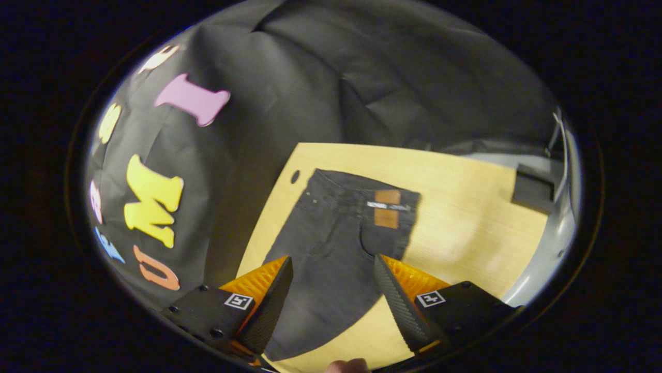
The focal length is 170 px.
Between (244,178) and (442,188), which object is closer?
(442,188)

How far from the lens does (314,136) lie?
61.8cm

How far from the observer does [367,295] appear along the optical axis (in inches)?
8.59

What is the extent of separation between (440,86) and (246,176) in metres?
0.859

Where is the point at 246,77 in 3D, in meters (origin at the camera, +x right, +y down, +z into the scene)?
(-0.270, -0.404, 0.355)

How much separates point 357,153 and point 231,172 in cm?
38.4

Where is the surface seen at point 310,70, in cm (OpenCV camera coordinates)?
(-8.1, -49.9, 45.2)

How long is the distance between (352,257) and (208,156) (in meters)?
0.481

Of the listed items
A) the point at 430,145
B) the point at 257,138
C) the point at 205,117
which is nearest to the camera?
the point at 205,117

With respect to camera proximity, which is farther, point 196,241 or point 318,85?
point 318,85

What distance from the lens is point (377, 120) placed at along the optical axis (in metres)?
0.756

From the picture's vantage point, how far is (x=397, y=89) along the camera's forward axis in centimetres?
55.4

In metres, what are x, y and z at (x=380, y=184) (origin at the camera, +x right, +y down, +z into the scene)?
(0.088, -0.012, 0.294)

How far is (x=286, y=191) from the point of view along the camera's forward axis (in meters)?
0.537

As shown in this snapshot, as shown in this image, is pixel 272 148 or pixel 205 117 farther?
pixel 272 148

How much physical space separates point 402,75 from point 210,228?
0.959 meters

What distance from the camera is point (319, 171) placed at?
0.442m

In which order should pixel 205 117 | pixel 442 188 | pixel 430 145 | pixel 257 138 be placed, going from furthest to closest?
pixel 430 145
pixel 257 138
pixel 205 117
pixel 442 188

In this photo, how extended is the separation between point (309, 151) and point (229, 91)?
36.3cm

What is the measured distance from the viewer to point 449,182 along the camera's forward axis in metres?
0.209

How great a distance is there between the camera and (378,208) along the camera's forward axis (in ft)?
0.900

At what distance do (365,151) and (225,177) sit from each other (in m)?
0.418

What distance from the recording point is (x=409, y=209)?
236 mm
